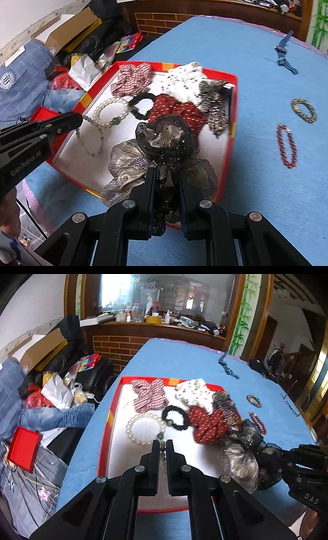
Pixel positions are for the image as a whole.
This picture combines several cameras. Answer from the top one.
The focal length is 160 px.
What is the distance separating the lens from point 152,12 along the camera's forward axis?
87.4cm

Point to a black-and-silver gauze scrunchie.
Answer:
(159, 152)

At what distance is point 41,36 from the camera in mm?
786

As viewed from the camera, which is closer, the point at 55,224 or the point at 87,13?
the point at 55,224

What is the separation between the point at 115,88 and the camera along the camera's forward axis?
0.923ft

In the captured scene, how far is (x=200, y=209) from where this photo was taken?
7.6 centimetres

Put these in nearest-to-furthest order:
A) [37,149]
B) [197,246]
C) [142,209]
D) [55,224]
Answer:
[142,209] < [37,149] < [197,246] < [55,224]

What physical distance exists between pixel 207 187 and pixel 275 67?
38.1 centimetres

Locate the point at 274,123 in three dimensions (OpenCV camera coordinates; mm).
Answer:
(187, -16, 231)

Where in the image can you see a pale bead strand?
[89,137]

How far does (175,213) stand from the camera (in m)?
0.103

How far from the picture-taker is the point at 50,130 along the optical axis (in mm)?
133

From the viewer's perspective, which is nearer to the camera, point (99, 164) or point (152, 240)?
point (152, 240)

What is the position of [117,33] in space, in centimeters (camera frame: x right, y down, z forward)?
(-33.6, -72.3, 99.7)

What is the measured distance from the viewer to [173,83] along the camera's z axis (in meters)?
0.254

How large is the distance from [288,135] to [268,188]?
0.103 meters

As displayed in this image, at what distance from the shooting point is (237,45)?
1.295ft

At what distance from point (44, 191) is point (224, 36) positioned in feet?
2.040

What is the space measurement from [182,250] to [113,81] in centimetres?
33.7
